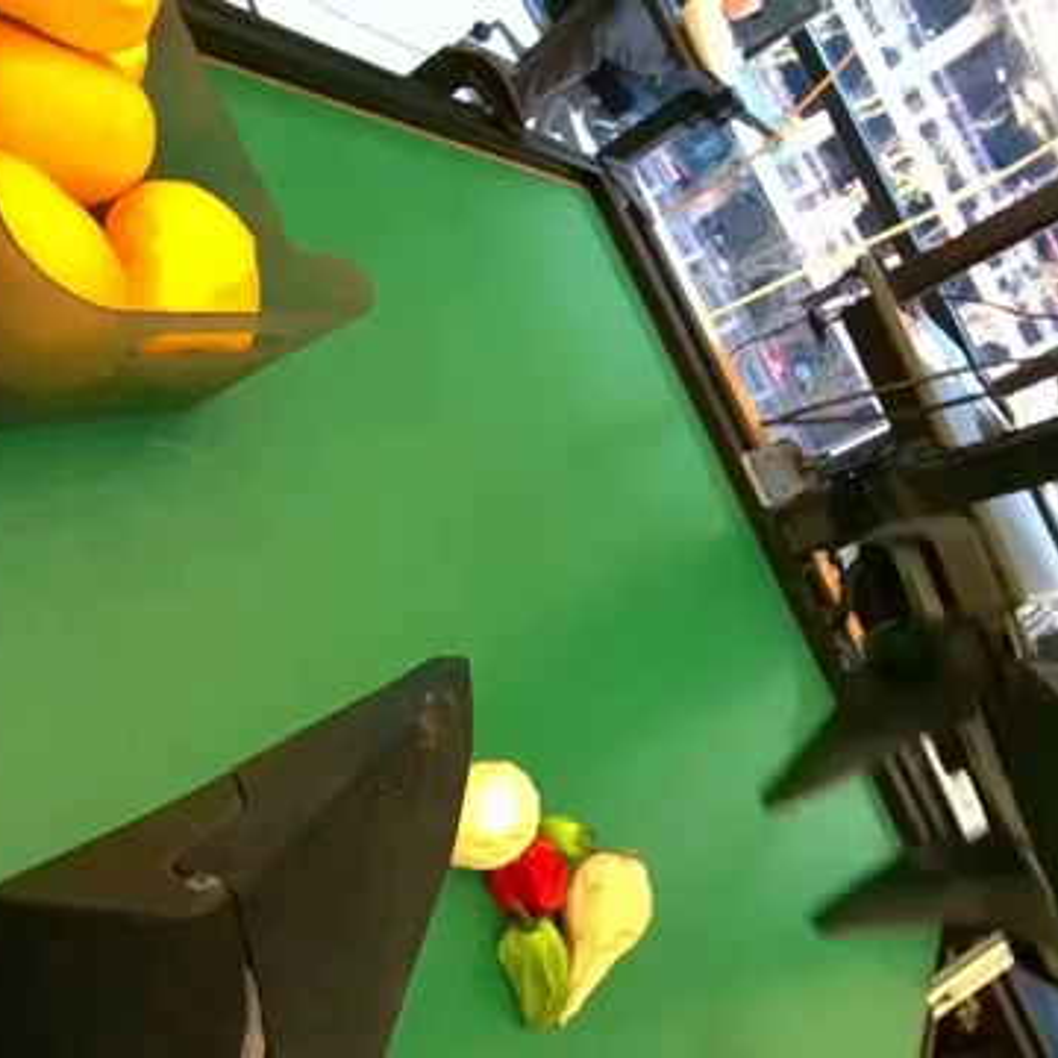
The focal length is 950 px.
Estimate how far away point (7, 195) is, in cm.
25.5
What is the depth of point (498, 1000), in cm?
36.3
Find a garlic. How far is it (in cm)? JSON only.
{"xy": [501, 818], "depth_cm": 36.0}
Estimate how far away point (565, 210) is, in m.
0.750
